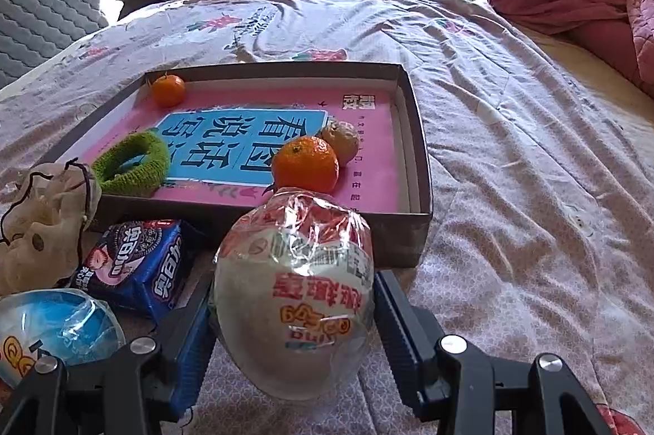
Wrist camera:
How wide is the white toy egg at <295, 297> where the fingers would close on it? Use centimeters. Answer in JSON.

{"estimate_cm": 4.7}

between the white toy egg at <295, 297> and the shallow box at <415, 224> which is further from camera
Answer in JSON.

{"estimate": "shallow box"}

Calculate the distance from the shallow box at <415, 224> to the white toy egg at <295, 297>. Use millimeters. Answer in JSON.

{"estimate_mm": 93}

